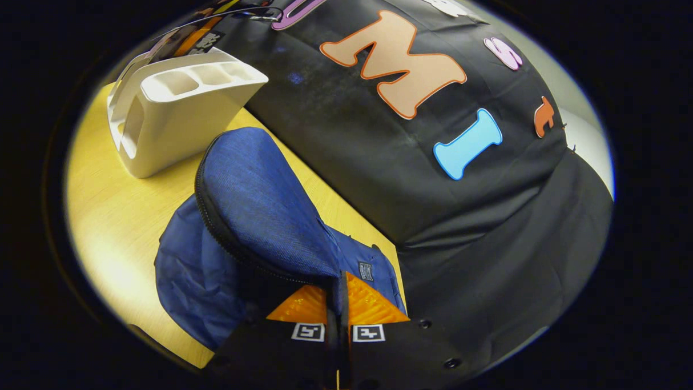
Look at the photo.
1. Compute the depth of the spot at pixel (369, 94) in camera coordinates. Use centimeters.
45.9 cm.
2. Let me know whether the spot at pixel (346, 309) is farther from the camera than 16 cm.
No.
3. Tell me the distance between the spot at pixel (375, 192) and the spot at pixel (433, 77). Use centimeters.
48.0 cm.
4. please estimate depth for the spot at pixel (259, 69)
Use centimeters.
41.0 cm.
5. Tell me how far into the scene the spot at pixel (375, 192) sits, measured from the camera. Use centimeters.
62.2 cm.
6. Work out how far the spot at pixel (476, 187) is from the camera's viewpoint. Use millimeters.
578 mm.
